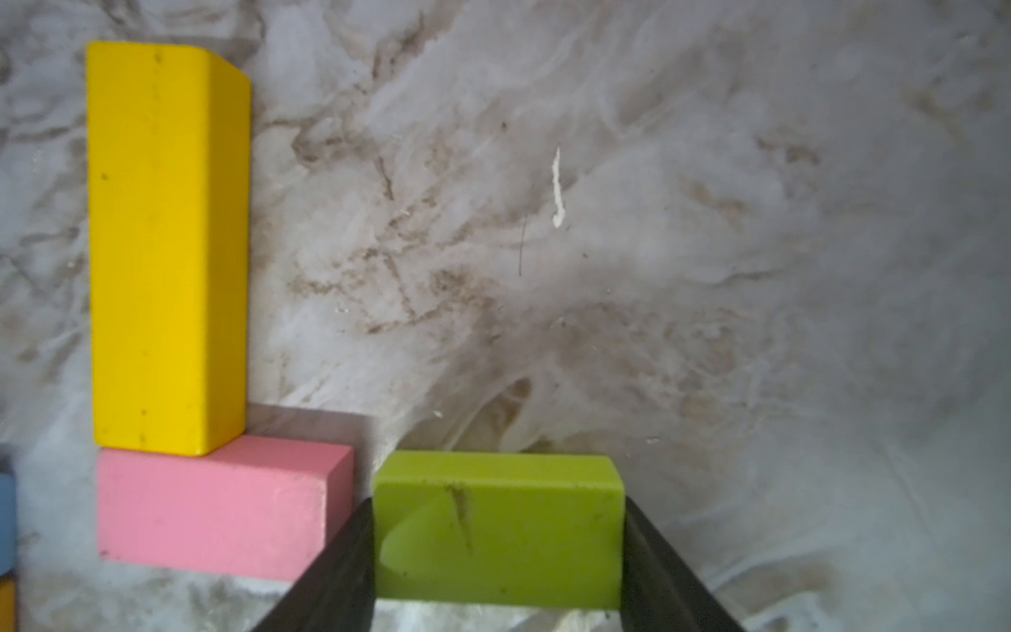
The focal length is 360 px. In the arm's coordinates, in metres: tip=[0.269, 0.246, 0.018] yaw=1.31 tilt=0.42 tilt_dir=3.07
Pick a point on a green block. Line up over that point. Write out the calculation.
Green block: at (493, 527)
Going straight down, the gripper lands at: (500, 516)
Error right in the picture ≈ -0.001 m
Error up in the picture ≈ 0.005 m, ignoring height (the point only appears below the landing spot because of the viewpoint)
Picture right, in the arm's axes = (cos(yaw), sin(yaw)) = (cos(1.31), sin(1.31)) = (0.258, 0.966)
Picture up, in the arm's axes = (-sin(yaw), cos(yaw)) = (-0.966, 0.258)
Move = error right × picture right + error up × picture up = -0.001 × (0.258, 0.966) + 0.005 × (-0.966, 0.258) = (-0.005, 0.000) m
New position = tip + move = (0.269, 0.246) + (-0.005, 0.000) = (0.264, 0.246) m
Length of the move = √((-0.005)² + 0.000²) = 0.005 m
Lined up before the move (within 0.02 m)? 0.005 < 0.02, so yes
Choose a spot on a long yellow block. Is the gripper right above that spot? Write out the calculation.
Long yellow block: at (166, 95)
Going straight down, the gripper lands at: (500, 516)
Error right in the picture ≈ -0.077 m
Error up in the picture ≈ 0.098 m
Picture right, in the arm's axes = (cos(yaw), sin(yaw)) = (cos(1.31), sin(1.31)) = (0.258, 0.966)
Picture up, in the arm's axes = (-sin(yaw), cos(yaw)) = (-0.966, 0.258)
Move = error right × picture right + error up × picture up = -0.077 × (0.258, 0.966) + 0.098 × (-0.966, 0.258) = (-0.115, -0.049) m
New position = tip + move = (0.269, 0.246) + (-0.115, -0.049) = (0.154, 0.197) m
Length of the move = √((-0.115)² + (-0.049)²) = 0.125 m
Lined up (within 0.02 m)? 0.125 ≥ 0.02, so no
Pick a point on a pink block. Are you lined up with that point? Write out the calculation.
Pink block: at (244, 510)
Going straight down, the gripper lands at: (500, 516)
Error right in the picture ≈ -0.063 m
Error up in the picture ≈ 0.005 m
Picture right, in the arm's axes = (cos(yaw), sin(yaw)) = (cos(1.31), sin(1.31)) = (0.258, 0.966)
Picture up, in the arm's axes = (-sin(yaw), cos(yaw)) = (-0.966, 0.258)
Move = error right × picture right + error up × picture up = -0.063 × (0.258, 0.966) + 0.005 × (-0.966, 0.258) = (-0.021, -0.060) m
New position = tip + move = (0.269, 0.246) + (-0.021, -0.060) = (0.248, 0.186) m
Length of the move = √((-0.021)² + (-0.060)²) = 0.064 m
Lined up (within 0.02 m)? 0.064 ≥ 0.02, so no
